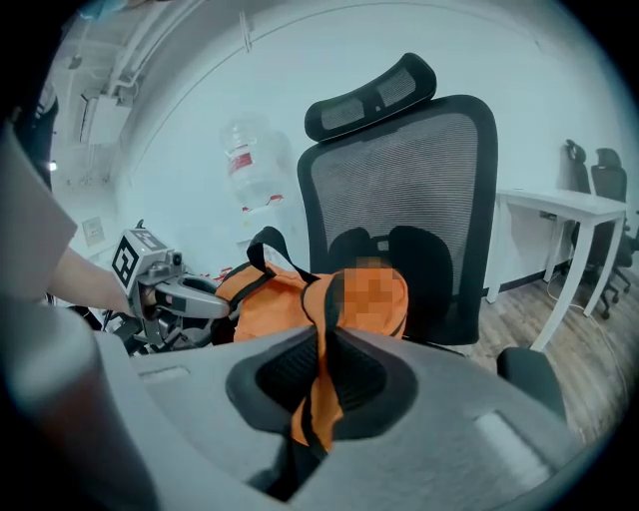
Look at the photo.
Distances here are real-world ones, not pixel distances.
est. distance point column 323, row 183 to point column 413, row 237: 0.30 m
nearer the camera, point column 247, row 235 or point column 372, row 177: Point column 372, row 177
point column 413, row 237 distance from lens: 0.29 m
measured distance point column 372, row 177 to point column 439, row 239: 0.20 m
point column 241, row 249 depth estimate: 0.71 m
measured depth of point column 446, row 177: 0.22 m
